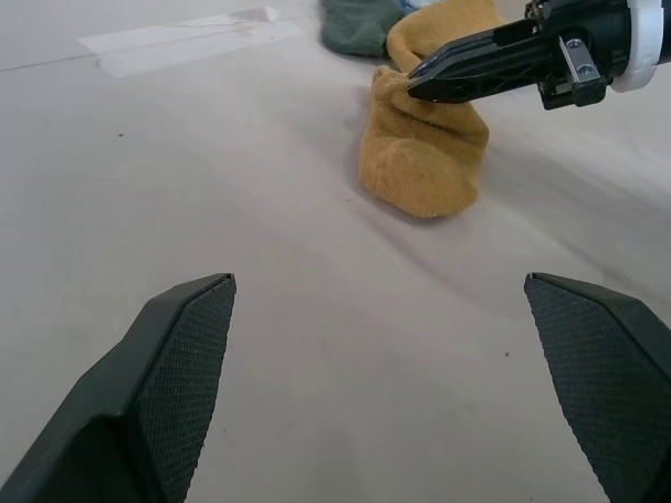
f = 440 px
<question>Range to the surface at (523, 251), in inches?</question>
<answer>8.7 in</answer>
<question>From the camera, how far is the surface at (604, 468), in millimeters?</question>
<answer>73 mm</answer>
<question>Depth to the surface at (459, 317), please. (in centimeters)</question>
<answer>18.5 cm</answer>
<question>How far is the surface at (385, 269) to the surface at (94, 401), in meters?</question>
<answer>0.150 m</answer>
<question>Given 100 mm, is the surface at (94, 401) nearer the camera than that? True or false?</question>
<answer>true</answer>
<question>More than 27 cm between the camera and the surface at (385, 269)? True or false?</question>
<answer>false</answer>
